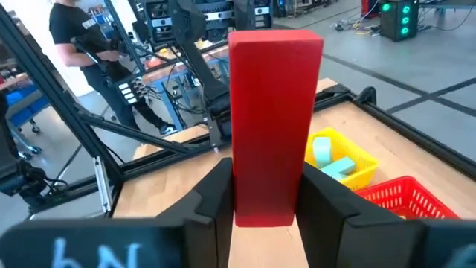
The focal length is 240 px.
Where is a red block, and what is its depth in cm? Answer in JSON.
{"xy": [275, 56], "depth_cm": 6.6}
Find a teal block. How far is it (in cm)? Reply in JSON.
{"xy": [321, 142], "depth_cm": 49.2}
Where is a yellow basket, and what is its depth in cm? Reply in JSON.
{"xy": [344, 149], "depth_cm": 49.9}
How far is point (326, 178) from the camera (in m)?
0.09
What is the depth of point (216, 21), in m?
0.37
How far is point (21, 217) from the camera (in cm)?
224.7
